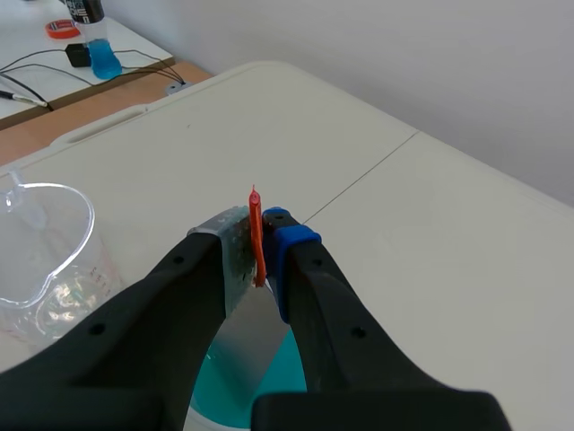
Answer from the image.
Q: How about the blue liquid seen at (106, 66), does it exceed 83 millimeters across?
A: nope
